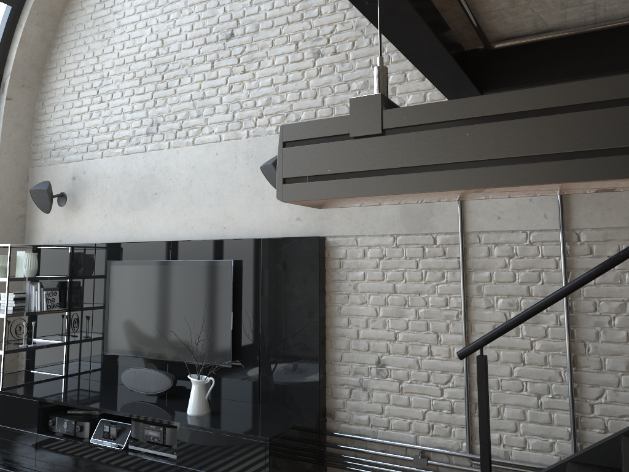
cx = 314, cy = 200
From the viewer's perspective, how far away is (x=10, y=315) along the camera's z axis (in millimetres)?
4403

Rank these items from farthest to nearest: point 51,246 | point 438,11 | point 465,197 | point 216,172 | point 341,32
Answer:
point 51,246
point 216,172
point 341,32
point 438,11
point 465,197

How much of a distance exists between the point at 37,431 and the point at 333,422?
87.4 inches

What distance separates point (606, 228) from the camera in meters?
3.00

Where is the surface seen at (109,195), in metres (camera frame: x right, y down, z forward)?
(-1.86, -0.04, 4.91)

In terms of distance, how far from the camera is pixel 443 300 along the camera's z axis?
133 inches

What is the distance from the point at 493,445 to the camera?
3.17 metres

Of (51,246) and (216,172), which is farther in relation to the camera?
(51,246)

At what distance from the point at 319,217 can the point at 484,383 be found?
5.90 ft

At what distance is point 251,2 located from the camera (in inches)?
172

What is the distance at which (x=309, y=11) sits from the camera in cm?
408

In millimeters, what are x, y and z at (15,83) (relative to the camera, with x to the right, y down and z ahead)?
(-2949, -1149, 5353)

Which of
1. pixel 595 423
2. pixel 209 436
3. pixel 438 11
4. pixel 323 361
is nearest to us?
pixel 438 11

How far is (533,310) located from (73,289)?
13.3ft

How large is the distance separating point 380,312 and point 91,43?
381 centimetres

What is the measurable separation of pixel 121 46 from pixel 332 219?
9.02ft

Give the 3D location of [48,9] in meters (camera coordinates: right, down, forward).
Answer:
(-2.63, -1.89, 5.38)

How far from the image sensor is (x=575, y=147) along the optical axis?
627 mm

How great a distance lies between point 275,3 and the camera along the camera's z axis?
4239mm

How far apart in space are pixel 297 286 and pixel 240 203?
84 centimetres

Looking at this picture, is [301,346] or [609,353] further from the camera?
[301,346]

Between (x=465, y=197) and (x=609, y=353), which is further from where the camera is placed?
(x=609, y=353)

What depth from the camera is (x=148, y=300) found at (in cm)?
434
